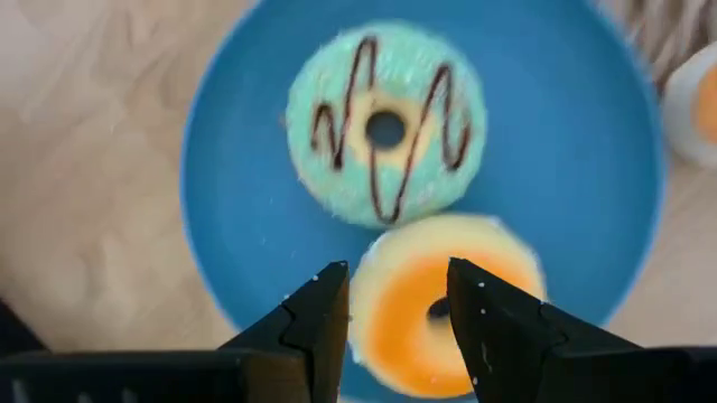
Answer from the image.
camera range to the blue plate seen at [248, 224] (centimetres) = 18.8
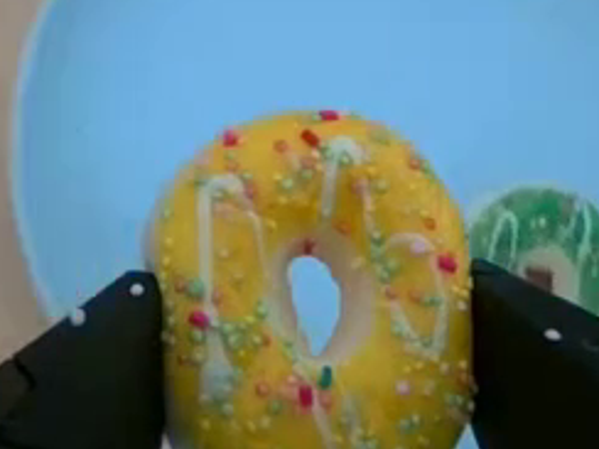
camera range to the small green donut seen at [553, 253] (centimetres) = 19.2
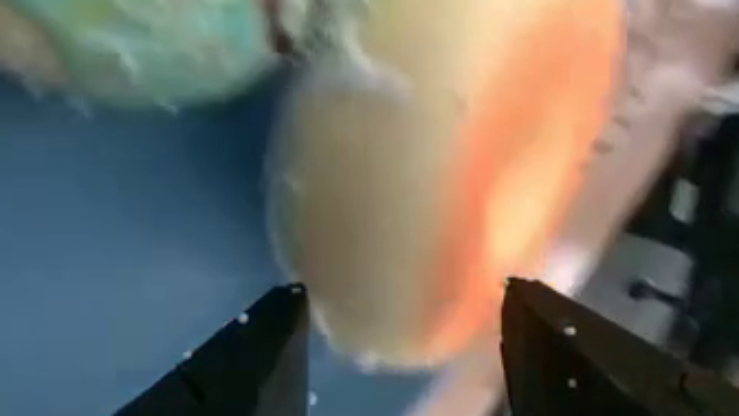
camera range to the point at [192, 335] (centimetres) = 14.5
